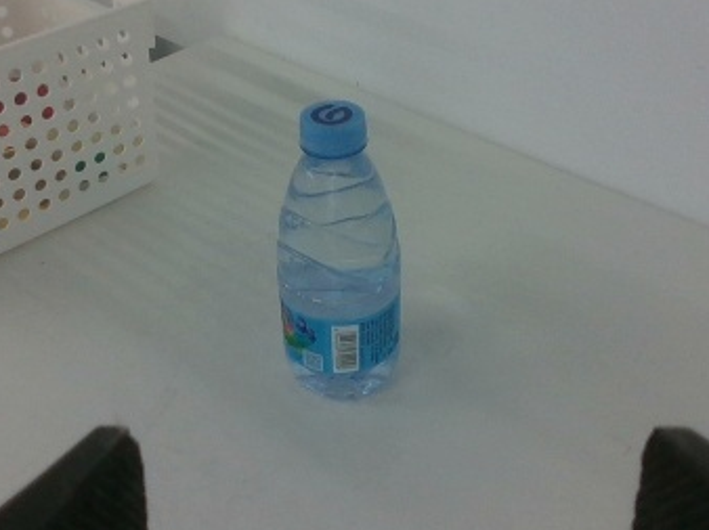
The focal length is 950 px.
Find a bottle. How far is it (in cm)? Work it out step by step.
Position in the image: (336, 218)
Endpoints: (277, 249), (399, 249)
Size in pixels = 399 - 277 = 122 px
Physical size: about 6.0 cm
Depth = focal length * physical size / size in pixels = 950 * 6.0 / 122 = 46.7 cm
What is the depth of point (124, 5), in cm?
59.7
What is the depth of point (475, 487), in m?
0.472
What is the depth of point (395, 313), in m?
0.488
